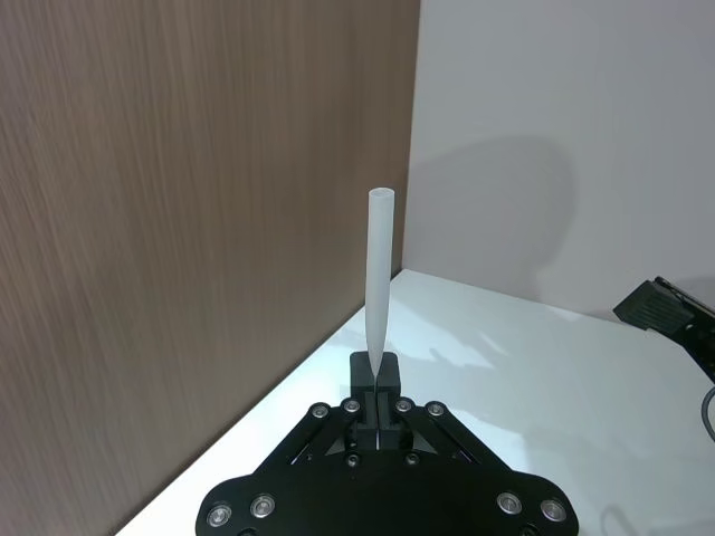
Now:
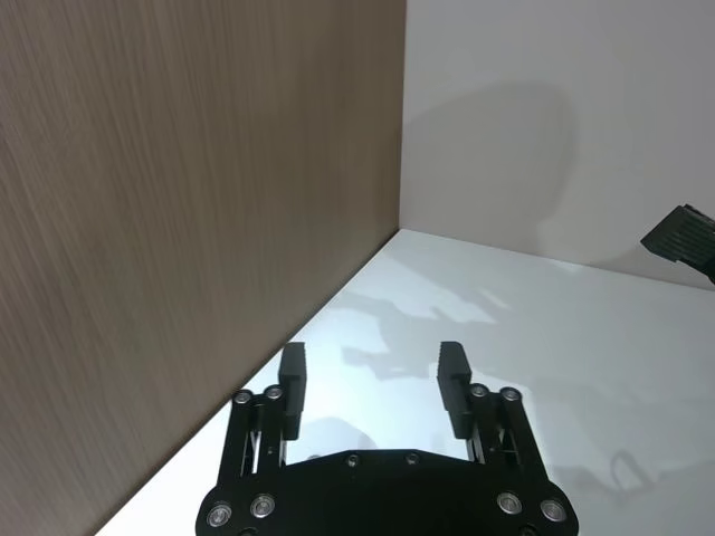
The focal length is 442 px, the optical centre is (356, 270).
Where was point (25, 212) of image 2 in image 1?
[49, 249]
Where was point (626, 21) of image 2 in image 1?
[622, 86]
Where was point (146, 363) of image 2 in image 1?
[148, 393]
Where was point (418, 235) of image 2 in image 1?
[420, 276]
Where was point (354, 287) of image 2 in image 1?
[355, 325]
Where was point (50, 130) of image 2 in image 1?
[80, 174]
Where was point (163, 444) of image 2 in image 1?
[158, 475]
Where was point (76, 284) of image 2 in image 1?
[89, 315]
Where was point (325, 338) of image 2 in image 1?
[323, 375]
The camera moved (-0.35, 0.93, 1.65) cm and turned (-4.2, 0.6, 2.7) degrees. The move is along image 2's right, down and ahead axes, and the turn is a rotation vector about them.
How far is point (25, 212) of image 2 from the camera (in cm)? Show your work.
Same point in image 1: (49, 249)
Lens distortion: small
Without the rotation = (49, 249) rotated by (4.2, -0.6, -2.7) degrees = (39, 231)
Parallax in y = 231 - 212 = 19 px
Pixels from centre = 231 - 270 = -39 px
Depth = (focal length · move down - pixels from centre · move ahead) / parallax = (442 · 0.93 - (-39) · 1.65) / 19 = (411.06 - (-64.35)) / 19 = 475.41 / 19 = 25.0 cm
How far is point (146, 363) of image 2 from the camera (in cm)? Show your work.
Same point in image 1: (148, 393)
Lens distortion: small
Without the rotation = (148, 393) rotated by (4.2, -0.6, -2.7) degrees = (151, 369)
Parallax in y = 369 - 363 = 6 px, too small to triangulate
Depth ≈ 34.9 cm
